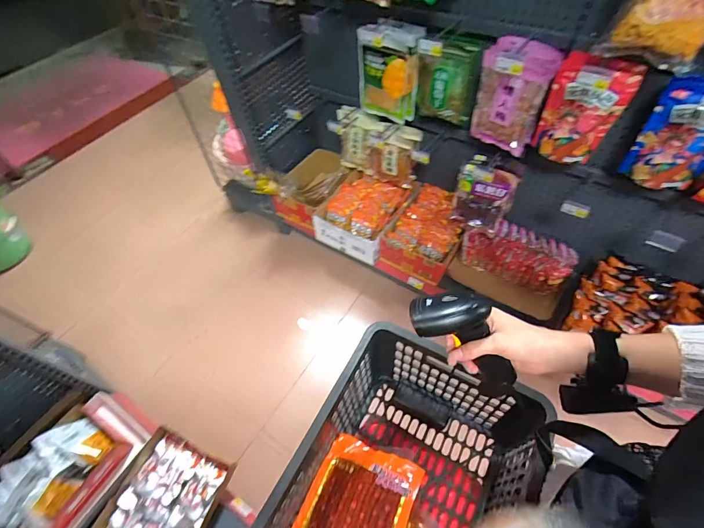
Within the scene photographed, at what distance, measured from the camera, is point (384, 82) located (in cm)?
108.5

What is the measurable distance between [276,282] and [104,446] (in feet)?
2.659

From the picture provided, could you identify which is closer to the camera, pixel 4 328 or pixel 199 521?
pixel 199 521

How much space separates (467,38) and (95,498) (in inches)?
64.79

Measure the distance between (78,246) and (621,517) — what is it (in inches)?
85.34

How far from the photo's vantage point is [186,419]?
1294mm

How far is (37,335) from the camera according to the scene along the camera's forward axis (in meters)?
1.275

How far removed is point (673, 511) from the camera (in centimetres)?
20.2

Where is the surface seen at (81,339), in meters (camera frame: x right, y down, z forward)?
(-1.221, 0.340, 1.601)

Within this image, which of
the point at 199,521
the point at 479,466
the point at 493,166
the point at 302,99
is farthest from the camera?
the point at 302,99

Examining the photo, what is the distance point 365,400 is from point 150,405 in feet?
3.418

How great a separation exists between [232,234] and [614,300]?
5.334 ft

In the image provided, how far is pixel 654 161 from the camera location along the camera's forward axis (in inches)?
33.14

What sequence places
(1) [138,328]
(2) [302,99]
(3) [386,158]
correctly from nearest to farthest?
(3) [386,158]
(2) [302,99]
(1) [138,328]

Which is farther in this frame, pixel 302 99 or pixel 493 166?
pixel 302 99

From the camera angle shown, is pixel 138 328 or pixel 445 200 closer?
pixel 445 200

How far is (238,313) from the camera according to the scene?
58.58 inches

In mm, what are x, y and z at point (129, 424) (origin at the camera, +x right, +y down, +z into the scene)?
(-698, 506, 1117)

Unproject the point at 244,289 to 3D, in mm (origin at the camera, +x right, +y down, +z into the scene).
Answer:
(-472, 114, 1561)

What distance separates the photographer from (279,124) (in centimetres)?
152.0

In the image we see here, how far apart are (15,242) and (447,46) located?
6.725 ft

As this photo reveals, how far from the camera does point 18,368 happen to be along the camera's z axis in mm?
984

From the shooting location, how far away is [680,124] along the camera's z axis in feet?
2.542
